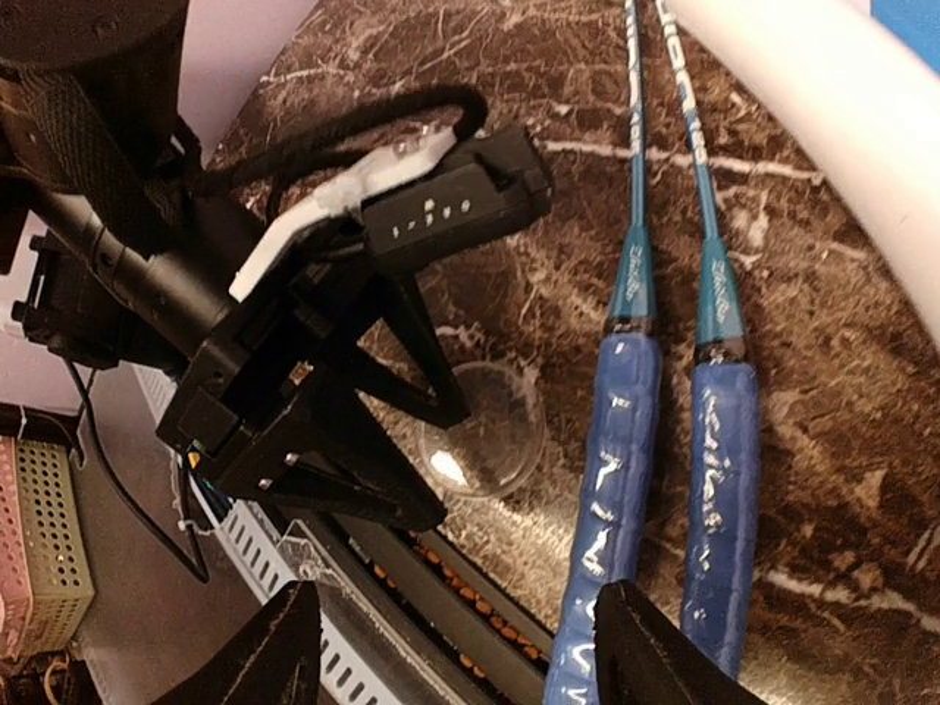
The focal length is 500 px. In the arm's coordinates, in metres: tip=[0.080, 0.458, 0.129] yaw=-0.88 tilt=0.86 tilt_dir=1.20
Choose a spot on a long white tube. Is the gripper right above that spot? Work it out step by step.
Long white tube: at (854, 94)
Spot straight below the gripper: (584, 554)
Error right in the picture ~ 0.126 m
Error up in the picture ~ 0.142 m
Picture right, in the arm's axes = (cos(yaw), sin(yaw)) = (cos(-0.88), sin(-0.88)) = (0.637, -0.771)
Picture up, in the arm's axes = (-sin(yaw), cos(yaw)) = (0.771, 0.637)
Move = error right * picture right + error up * picture up = 0.126 * (0.637, -0.771) + 0.142 * (0.771, 0.637) = (0.190, -0.007) m
New position = tip + move = (0.080, 0.458) + (0.190, -0.007) = (0.270, 0.451) m
Distance to move = sqrt(0.190**2 + (-0.007)**2) = 0.190 m
Lined up (within 0.02 m)? 0.190 >= 0.02, so no
